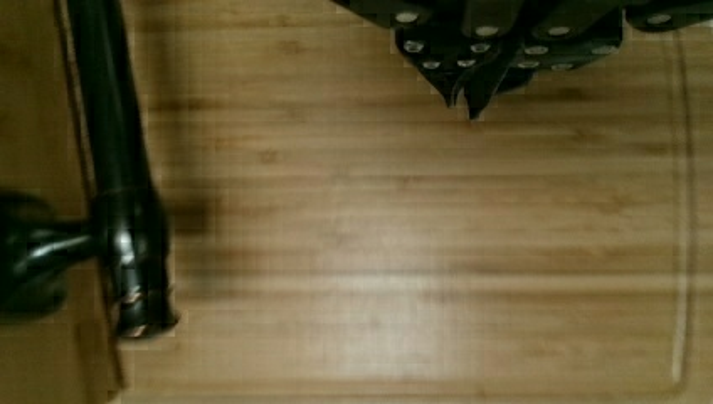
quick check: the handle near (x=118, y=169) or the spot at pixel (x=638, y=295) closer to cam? Looks like the handle near (x=118, y=169).
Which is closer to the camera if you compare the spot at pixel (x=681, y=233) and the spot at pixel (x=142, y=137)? The spot at pixel (x=142, y=137) is closest.
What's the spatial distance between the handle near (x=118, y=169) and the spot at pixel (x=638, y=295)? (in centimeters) roughly 24.8 centimeters
